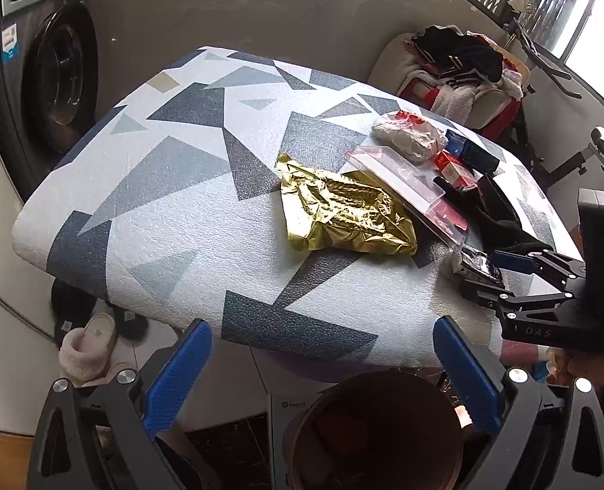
larger camera distance the point at <473, 49> or the brown bin located at <376, 447>: The point at <473, 49>
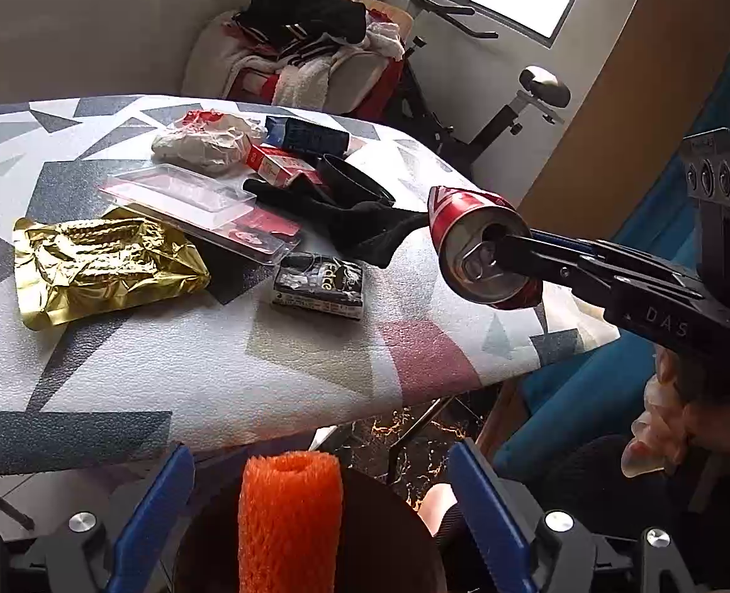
larger camera distance the red-white carton located at <280, 163> or the point at <204, 563>: The red-white carton located at <280, 163>
